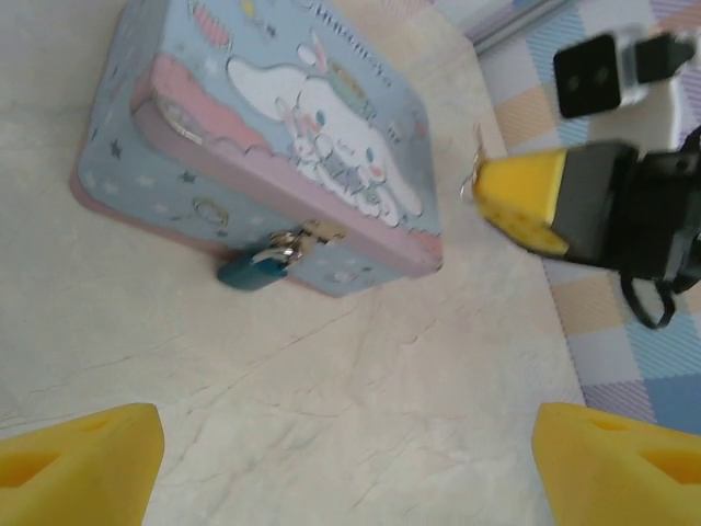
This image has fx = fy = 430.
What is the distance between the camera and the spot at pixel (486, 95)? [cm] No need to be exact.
Approximately 73 centimeters
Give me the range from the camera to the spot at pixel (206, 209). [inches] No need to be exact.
Approximately 7 inches
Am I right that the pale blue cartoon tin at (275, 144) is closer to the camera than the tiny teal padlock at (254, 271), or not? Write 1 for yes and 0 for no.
1
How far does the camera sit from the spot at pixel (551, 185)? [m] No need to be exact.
Approximately 0.20 meters
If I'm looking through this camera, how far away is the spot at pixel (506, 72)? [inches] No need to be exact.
Approximately 31 inches
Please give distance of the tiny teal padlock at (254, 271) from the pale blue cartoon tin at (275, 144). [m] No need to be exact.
Approximately 0.07 meters
